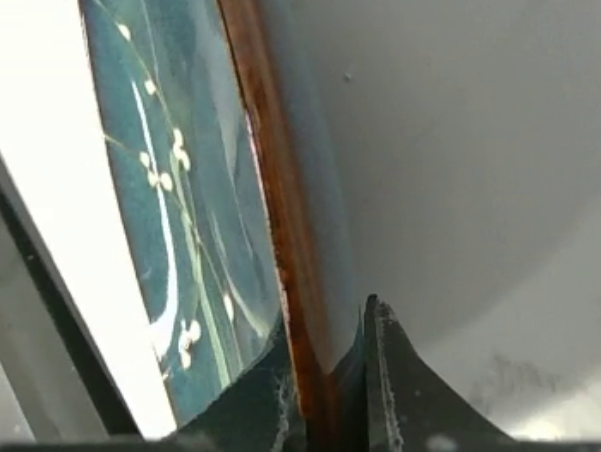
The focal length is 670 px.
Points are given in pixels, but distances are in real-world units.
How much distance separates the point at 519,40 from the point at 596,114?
2.3 cm

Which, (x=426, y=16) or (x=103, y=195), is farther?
(x=103, y=195)

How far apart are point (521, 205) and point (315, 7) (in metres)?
0.079

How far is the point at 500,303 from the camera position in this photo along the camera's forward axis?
0.159 meters

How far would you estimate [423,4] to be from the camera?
0.511ft

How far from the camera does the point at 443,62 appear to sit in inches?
6.10

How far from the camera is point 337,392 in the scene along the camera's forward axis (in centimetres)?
9.7

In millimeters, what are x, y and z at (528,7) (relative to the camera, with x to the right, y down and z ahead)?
(47, -45, 136)

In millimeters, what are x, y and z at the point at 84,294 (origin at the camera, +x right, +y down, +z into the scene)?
(-110, 35, 354)

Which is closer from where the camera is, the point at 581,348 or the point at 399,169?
the point at 581,348

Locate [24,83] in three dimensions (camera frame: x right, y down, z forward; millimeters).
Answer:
(-138, -72, 348)

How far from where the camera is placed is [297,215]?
9.3cm

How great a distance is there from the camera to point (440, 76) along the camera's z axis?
15.7cm

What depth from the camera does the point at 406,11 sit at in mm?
160

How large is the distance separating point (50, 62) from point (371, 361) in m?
0.266

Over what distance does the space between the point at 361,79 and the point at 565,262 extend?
0.232 ft

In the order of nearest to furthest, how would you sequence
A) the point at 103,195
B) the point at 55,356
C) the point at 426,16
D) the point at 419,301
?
the point at 426,16 → the point at 419,301 → the point at 103,195 → the point at 55,356

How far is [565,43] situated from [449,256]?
0.060 m

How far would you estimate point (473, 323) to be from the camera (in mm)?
167

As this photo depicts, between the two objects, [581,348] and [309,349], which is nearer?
[309,349]

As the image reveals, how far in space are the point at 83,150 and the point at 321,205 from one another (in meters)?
0.238

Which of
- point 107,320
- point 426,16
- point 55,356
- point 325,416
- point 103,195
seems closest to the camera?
point 325,416

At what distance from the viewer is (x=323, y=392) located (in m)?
0.093
